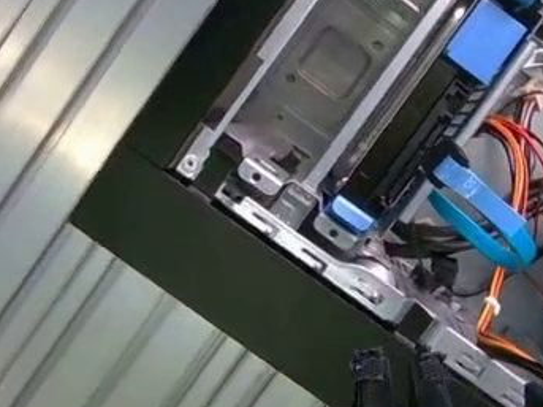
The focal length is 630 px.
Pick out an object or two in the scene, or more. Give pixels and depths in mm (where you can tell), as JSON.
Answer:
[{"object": "blue cable", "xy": [480, 216]}, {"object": "disk", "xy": [434, 122], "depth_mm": 234}]

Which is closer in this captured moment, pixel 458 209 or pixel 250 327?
pixel 250 327

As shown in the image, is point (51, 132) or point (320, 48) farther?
point (51, 132)

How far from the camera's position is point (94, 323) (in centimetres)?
42.3

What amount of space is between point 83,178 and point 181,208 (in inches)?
7.99

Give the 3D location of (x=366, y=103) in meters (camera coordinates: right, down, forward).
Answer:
(0.036, -0.038, 0.235)

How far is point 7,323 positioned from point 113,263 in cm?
7.9

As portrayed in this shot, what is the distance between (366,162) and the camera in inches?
9.41

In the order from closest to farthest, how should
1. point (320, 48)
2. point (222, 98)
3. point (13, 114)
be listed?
point (222, 98) < point (320, 48) < point (13, 114)

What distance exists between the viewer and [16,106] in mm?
410

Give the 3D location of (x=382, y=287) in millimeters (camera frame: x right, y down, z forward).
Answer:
(41, 31, 230)

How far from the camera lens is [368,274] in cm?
23.0

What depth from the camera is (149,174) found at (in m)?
0.228

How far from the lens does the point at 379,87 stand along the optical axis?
0.234 meters

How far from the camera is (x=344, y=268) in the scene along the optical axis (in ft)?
0.756

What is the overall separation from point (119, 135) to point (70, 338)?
0.134 meters

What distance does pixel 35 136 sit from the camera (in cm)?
41.1

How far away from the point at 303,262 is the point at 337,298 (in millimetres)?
19
